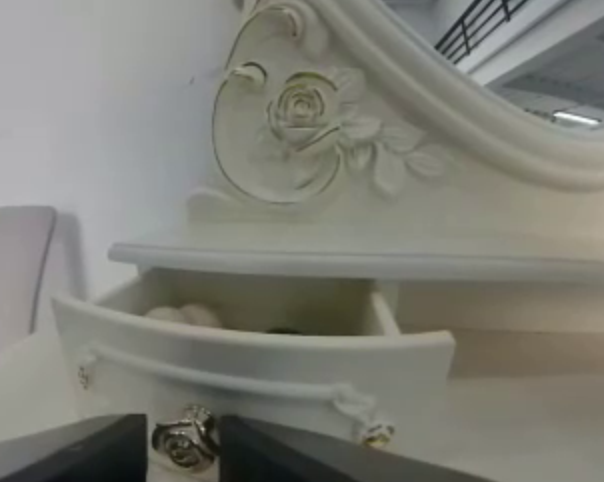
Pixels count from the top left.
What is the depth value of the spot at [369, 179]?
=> 27.4 cm
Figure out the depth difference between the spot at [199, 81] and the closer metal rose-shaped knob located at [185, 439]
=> 21.7 cm
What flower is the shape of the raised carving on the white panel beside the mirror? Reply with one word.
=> Rose
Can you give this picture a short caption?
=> Gripper at an ornate white dresser
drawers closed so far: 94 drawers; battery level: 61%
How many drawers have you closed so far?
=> I have closed 94 drawers so far.
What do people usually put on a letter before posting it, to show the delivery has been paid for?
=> A postage stamp
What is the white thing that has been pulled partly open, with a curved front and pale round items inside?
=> It is a drawer.
